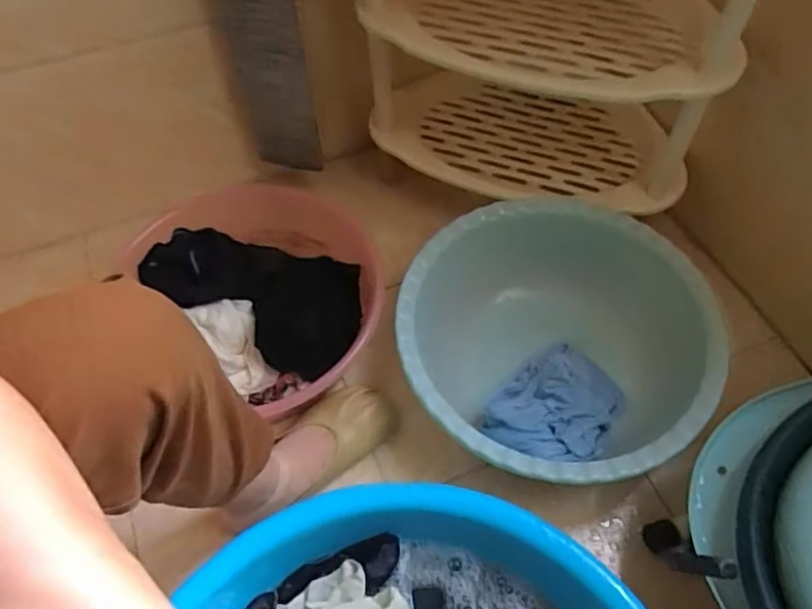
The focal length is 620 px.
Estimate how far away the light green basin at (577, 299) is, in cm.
77.3
